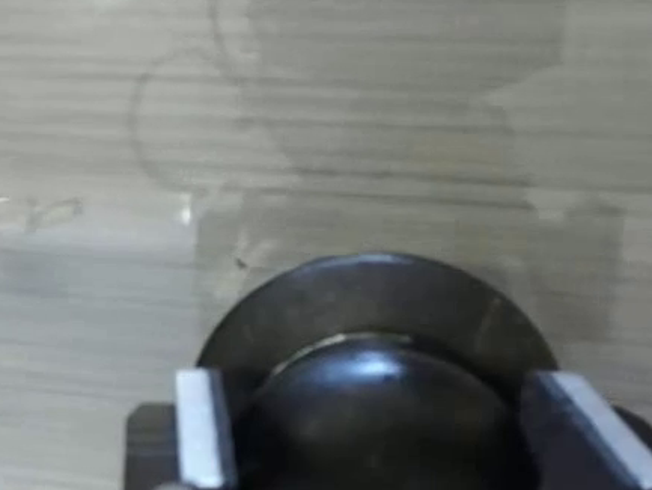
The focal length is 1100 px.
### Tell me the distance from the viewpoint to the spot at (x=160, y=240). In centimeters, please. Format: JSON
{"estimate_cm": 21.9}

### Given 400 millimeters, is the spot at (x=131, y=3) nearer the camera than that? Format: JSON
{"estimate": true}

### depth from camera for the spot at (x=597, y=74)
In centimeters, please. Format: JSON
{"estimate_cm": 19.9}

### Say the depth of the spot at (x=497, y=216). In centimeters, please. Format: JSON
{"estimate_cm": 21.0}

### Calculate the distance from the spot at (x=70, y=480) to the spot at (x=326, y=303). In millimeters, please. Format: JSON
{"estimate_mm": 102}

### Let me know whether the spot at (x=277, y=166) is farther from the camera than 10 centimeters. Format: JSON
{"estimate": true}

